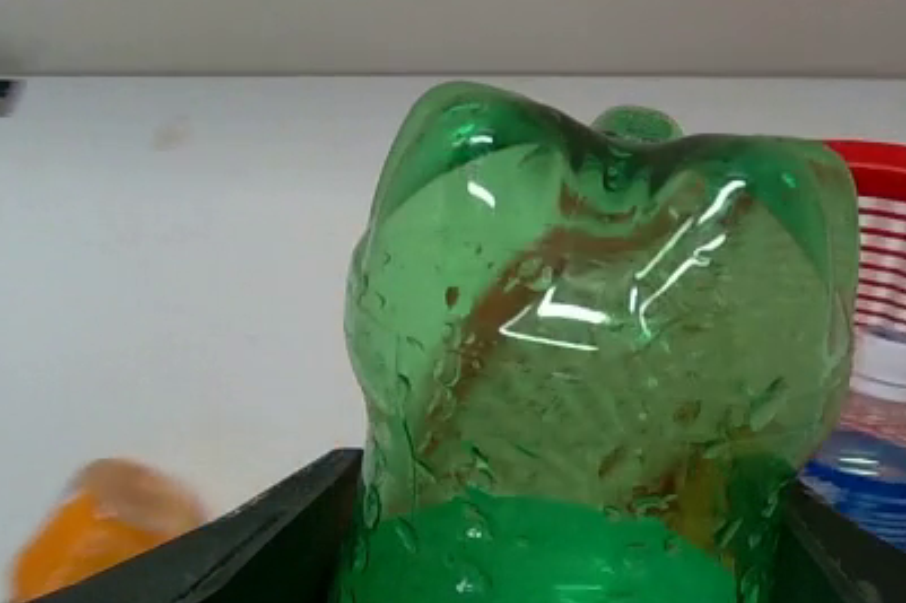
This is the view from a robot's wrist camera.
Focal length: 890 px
How far forward until the jaws are level with the orange bottle at (123, 509)? (in centimetres) Answer: The approach-axis offset between the TCP and the orange bottle at (123, 509) is 15.5 centimetres.
How far away does the green bottle at (599, 333) sit from the point where this was shot? (in centimetres) Answer: From the lens, the green bottle at (599, 333) is about 10.5 centimetres away.
L/R offset to the orange bottle at (123, 509) from the tips? (in centimetres) Answer: Lining my fingers up with the orange bottle at (123, 509) takes a sideways move of 23.8 centimetres to the left.
